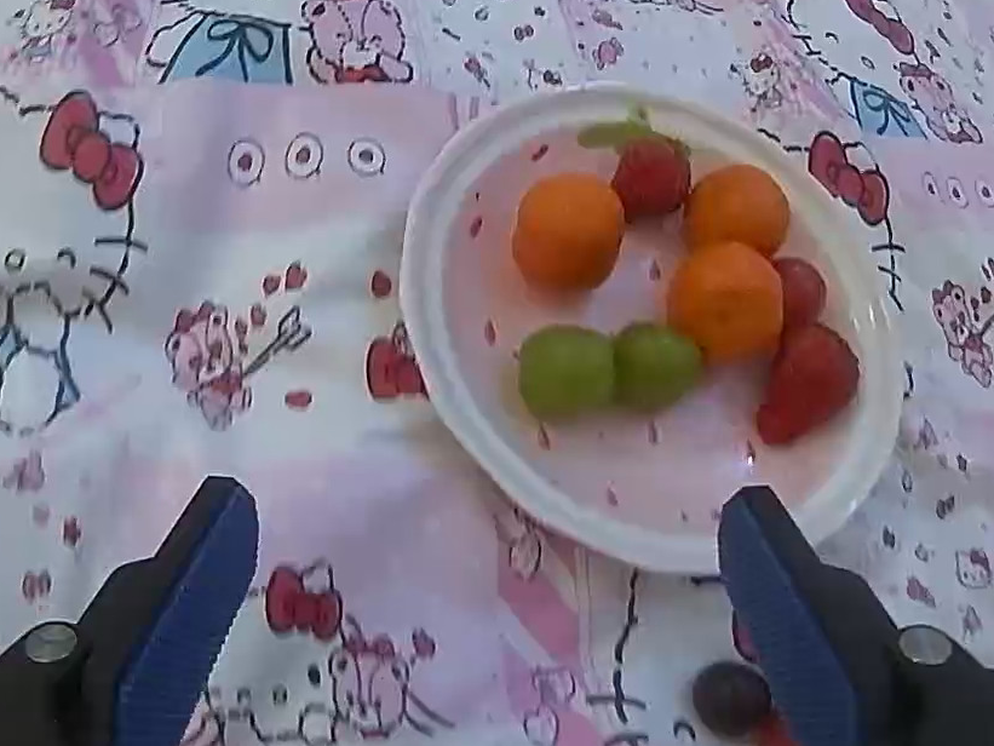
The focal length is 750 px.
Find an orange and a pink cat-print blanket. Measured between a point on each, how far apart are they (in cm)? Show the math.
Orange: at (725, 293), depth ≈ 24.9 cm
Pink cat-print blanket: at (46, 239), depth ≈ 21.8 cm
Difference across the image ≈ 23.0 cm
Depth difference = 24.9 − 21.8 = 3.1 cm
Straight-line distance = √(difference across the image² + depth difference²) = √(23.0² + 3.1²) = 23.2 cm
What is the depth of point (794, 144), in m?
0.320
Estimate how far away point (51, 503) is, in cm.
17.9
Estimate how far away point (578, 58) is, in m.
0.319
